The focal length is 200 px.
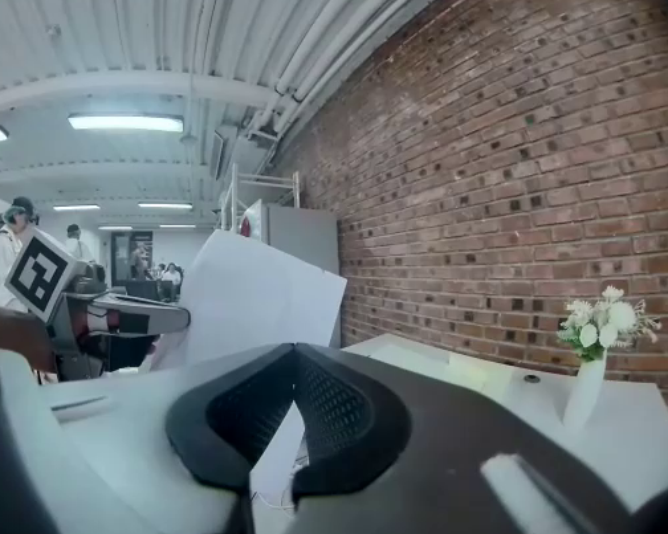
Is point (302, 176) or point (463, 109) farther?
point (302, 176)

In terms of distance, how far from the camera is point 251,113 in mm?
1799

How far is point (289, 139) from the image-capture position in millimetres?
2041

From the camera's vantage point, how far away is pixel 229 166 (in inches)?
94.60

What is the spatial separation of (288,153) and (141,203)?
358.4 centimetres

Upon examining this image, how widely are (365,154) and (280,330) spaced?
1.265 m

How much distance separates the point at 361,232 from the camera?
4.197ft

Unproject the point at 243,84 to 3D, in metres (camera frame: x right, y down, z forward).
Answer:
(-0.790, -1.728, 1.317)

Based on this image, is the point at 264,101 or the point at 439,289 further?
the point at 264,101

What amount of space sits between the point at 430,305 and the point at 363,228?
599mm

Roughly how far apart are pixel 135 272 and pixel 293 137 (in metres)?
4.913

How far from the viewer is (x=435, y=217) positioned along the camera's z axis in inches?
34.86

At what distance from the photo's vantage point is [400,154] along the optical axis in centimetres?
98.1

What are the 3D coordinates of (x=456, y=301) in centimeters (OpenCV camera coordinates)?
(53.8, 15.4, 83.5)

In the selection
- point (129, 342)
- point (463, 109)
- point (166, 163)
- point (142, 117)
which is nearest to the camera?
point (129, 342)

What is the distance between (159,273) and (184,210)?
1.888 m

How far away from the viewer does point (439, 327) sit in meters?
0.901

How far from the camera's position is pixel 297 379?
0.101m

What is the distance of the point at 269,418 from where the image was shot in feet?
0.269

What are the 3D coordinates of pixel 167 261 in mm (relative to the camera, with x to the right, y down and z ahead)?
(-4016, -61, 3865)

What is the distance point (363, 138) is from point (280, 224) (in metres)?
0.790

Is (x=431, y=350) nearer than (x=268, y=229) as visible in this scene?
Yes

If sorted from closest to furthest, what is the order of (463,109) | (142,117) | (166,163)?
(463,109), (142,117), (166,163)
